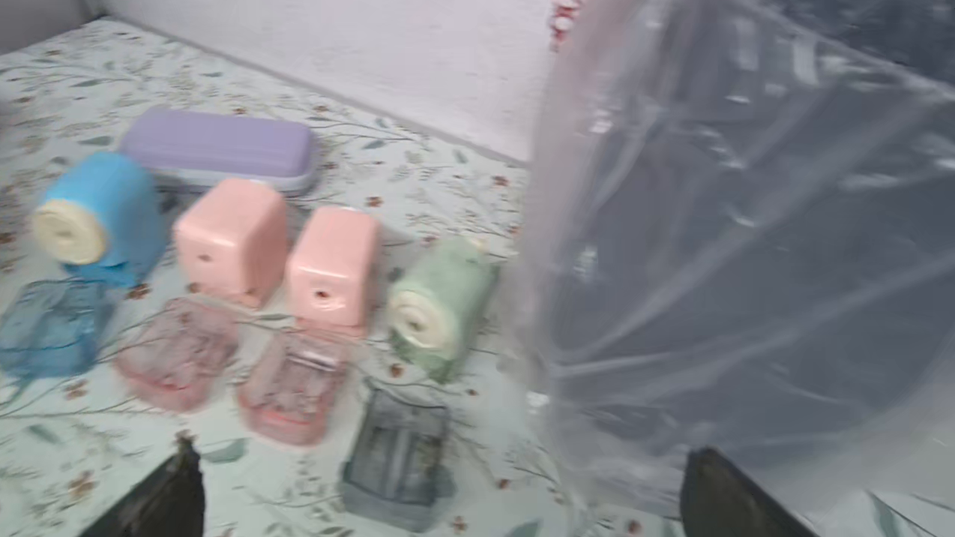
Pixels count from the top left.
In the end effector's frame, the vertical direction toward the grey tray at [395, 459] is down.
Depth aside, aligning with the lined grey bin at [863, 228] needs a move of 0.139 m right and 0.005 m up.
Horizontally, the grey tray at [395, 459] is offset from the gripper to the left.
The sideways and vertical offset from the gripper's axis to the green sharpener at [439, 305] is 0.007 m left and 0.109 m down.
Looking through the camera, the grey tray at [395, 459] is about 0.330 m away.
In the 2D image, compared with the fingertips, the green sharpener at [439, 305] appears higher.
